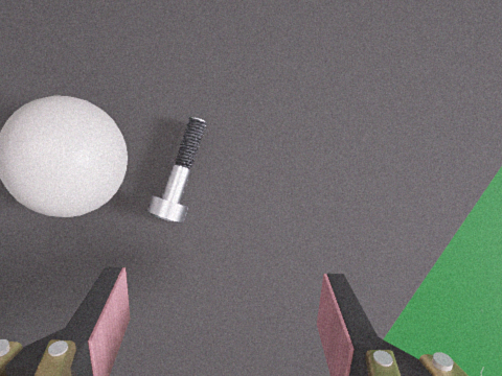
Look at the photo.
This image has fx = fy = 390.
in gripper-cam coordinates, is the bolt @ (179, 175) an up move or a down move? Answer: up
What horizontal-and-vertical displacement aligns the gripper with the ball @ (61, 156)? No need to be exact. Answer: left 7 centimeters, up 4 centimeters
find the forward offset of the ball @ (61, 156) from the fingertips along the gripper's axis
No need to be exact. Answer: ~3 centimeters
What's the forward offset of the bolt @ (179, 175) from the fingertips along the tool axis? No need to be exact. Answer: ~6 centimeters
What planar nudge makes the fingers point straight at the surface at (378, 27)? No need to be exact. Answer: right 8 centimeters, up 9 centimeters
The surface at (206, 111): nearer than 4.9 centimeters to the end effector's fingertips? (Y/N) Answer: N
